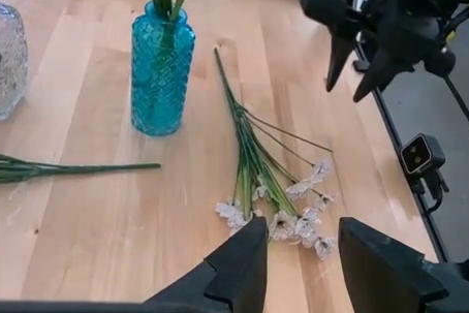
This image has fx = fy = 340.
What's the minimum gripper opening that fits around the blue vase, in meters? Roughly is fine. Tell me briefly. roughly 0.05 metres
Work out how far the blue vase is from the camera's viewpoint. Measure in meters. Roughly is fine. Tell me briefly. Roughly 0.29 metres.
